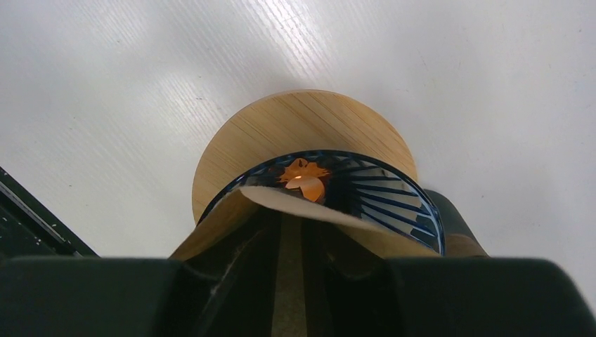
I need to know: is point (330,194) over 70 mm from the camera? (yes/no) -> Yes
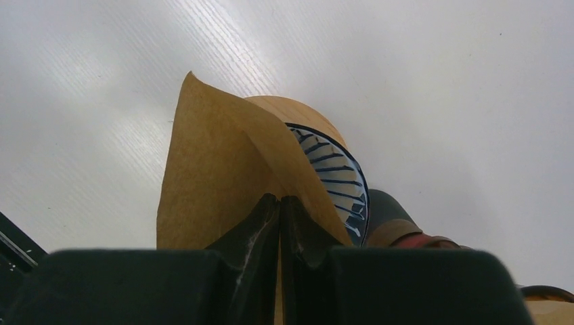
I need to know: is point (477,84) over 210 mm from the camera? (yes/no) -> Yes
